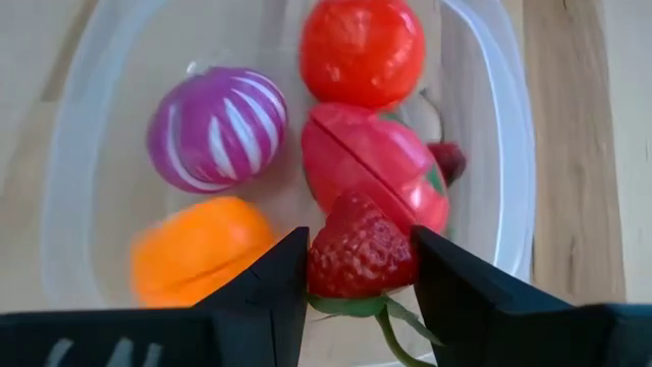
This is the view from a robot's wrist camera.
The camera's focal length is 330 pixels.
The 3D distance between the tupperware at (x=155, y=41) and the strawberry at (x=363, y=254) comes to 0.170 metres.
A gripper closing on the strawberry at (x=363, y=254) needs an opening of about 0.027 metres.
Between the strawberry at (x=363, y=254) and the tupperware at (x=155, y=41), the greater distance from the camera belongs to the tupperware.
